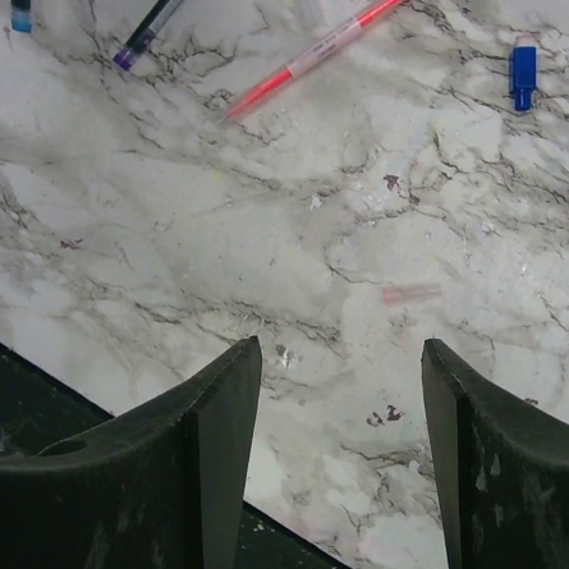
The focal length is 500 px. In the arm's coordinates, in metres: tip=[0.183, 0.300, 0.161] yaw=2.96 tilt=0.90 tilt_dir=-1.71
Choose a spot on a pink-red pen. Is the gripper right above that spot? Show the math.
Pink-red pen: at (353, 27)
Spot straight below the gripper: (366, 327)
Offset right in the picture ≈ -0.002 m
Offset up in the picture ≈ 0.173 m
Picture right, in the arm's axes = (cos(yaw), sin(yaw)) = (cos(2.96), sin(2.96)) = (-0.984, 0.181)
Picture up, in the arm's axes = (-sin(yaw), cos(yaw)) = (-0.181, -0.984)
Move = offset right × picture right + offset up × picture up = -0.002 × (-0.984, 0.181) + 0.173 × (-0.181, -0.984) = (-0.029, -0.171) m
New position = tip + move = (0.183, 0.300) + (-0.029, -0.171) = (0.154, 0.129) m
Distance to move = √((-0.029)² + (-0.171)²) = 0.173 m
Lined up (within 0.02 m)? 0.173 ≥ 0.02, so no
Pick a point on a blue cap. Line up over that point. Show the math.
Blue cap: at (524, 55)
Spot straight below the gripper: (366, 327)
Offset right in the picture ≈ 0.093 m
Offset up in the picture ≈ 0.151 m
Picture right, in the arm's axes = (cos(yaw), sin(yaw)) = (cos(2.96), sin(2.96)) = (-0.984, 0.181)
Picture up, in the arm's axes = (-sin(yaw), cos(yaw)) = (-0.181, -0.984)
Move = offset right × picture right + offset up × picture up = 0.093 × (-0.984, 0.181) + 0.151 × (-0.181, -0.984) = (-0.119, -0.132) m
New position = tip + move = (0.183, 0.300) + (-0.119, -0.132) = (0.064, 0.168) m
Distance to move = √((-0.119)² + (-0.132)²) = 0.178 m
Lined up already (within 0.02 m)? 0.178 ≥ 0.02, so no
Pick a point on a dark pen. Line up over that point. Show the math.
Dark pen: at (141, 42)
Spot straight below the gripper: (366, 327)
Offset right in the picture ≈ -0.130 m
Offset up in the picture ≈ 0.173 m
Picture right, in the arm's axes = (cos(yaw), sin(yaw)) = (cos(2.96), sin(2.96)) = (-0.984, 0.181)
Picture up, in the arm's axes = (-sin(yaw), cos(yaw)) = (-0.181, -0.984)
Move = offset right × picture right + offset up × picture up = -0.130 × (-0.984, 0.181) + 0.173 × (-0.181, -0.984) = (0.097, -0.194) m
New position = tip + move = (0.183, 0.300) + (0.097, -0.194) = (0.280, 0.106) m
Distance to move = √(0.097² + (-0.194)²) = 0.217 m
Lined up already (within 0.02 m)? 0.217 ≥ 0.02, so no
